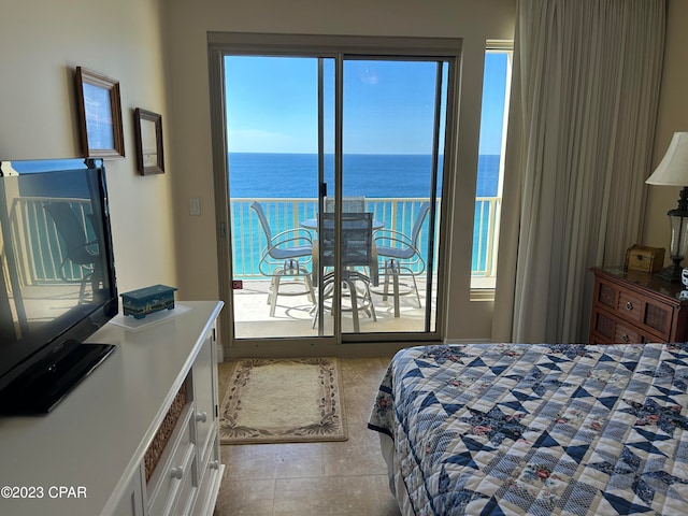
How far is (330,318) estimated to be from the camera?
142 inches

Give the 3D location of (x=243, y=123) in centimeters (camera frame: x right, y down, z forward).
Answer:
(-68, -92, 325)

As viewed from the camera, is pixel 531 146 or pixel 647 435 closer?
pixel 647 435

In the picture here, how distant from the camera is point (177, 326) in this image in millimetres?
1688

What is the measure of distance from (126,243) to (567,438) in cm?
198

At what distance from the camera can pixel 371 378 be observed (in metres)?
3.21

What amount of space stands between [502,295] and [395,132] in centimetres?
139

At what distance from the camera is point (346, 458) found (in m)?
2.37

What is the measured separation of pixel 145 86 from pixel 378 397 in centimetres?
203

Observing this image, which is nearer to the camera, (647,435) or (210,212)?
(647,435)

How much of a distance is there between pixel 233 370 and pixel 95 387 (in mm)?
2108

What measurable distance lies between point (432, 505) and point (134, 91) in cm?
230

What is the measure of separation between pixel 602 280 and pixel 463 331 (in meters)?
1.03

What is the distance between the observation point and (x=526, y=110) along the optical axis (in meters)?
3.12

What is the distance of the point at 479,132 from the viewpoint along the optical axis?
3.34 m

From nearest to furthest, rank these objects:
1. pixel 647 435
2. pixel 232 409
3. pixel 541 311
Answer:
pixel 647 435 → pixel 232 409 → pixel 541 311

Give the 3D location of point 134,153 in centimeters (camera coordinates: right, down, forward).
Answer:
(-106, -53, 242)

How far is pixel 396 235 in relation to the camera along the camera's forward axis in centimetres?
358

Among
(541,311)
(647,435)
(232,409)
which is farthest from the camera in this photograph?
(541,311)

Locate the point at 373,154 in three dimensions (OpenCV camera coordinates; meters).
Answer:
(0.21, -0.73, 3.38)

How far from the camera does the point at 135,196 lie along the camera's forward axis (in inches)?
95.2

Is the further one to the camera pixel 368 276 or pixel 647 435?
pixel 368 276

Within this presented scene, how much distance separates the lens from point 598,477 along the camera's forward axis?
1202 millimetres
